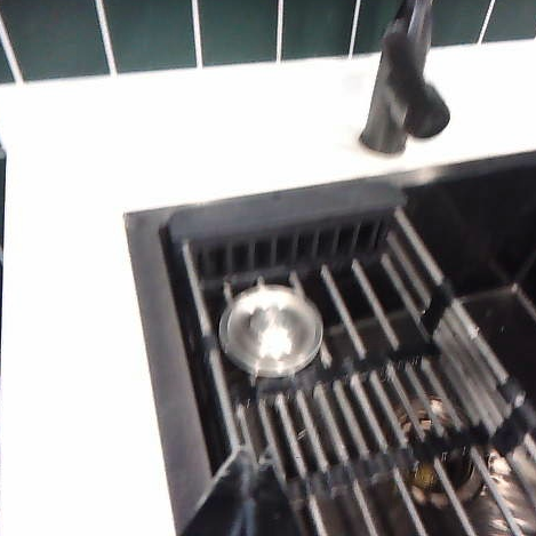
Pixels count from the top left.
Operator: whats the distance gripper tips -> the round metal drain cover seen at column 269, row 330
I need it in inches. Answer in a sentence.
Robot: The distance from the fingertips to the round metal drain cover seen at column 269, row 330 is 13.2 inches.
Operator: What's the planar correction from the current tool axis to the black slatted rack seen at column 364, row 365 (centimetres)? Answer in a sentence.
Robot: To line the gripper up with the black slatted rack seen at column 364, row 365 in its own frame, it should move 5.5 centimetres right and 20.4 centimetres down.
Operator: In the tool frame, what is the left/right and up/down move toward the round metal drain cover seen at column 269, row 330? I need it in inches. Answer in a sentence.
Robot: To line the gripper up with the round metal drain cover seen at column 269, row 330 in its own frame, it should move 0.9 inches left and 7.0 inches down.
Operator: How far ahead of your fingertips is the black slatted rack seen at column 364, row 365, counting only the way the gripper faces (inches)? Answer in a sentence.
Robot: In the pointing direction, the distance still to close between the jaws and the black slatted rack seen at column 364, row 365 is 10.7 inches.
